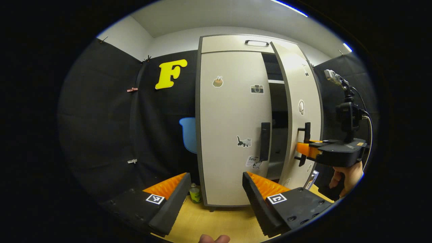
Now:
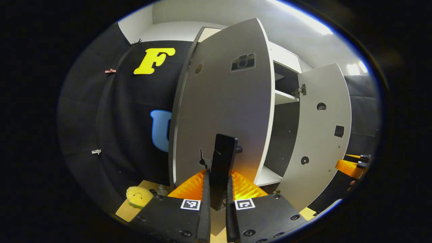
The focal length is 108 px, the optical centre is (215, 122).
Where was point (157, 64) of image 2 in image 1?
[174, 76]
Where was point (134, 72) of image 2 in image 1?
[155, 87]
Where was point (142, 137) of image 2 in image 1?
[174, 143]
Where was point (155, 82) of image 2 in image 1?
[176, 93]
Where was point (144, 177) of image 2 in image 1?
hidden
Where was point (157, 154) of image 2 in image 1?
[190, 157]
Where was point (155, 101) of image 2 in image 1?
[181, 110]
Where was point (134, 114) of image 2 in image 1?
[164, 124]
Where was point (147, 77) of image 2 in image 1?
[168, 90]
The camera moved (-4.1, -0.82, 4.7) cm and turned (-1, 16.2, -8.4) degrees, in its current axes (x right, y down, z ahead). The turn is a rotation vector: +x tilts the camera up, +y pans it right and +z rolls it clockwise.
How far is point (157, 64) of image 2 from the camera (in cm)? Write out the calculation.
Match in image 1: (174, 76)
Lens distortion: too large to triangulate
Depth ≈ 61.3 cm
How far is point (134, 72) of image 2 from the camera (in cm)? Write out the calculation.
Match in image 1: (155, 87)
Lens distortion: too large to triangulate
Depth ≈ 56.6 cm
